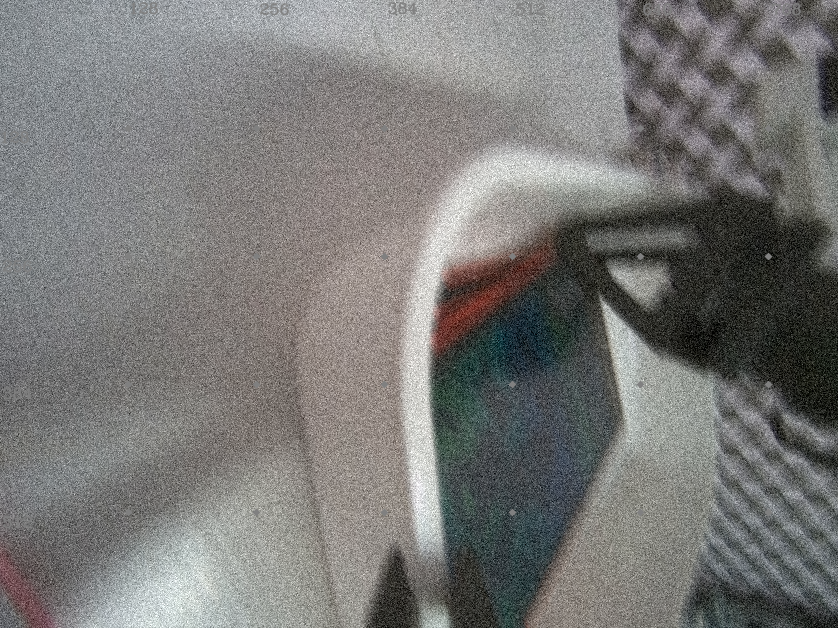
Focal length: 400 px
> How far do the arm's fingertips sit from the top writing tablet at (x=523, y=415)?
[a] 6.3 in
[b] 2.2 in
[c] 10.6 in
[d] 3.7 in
[d] 3.7 in
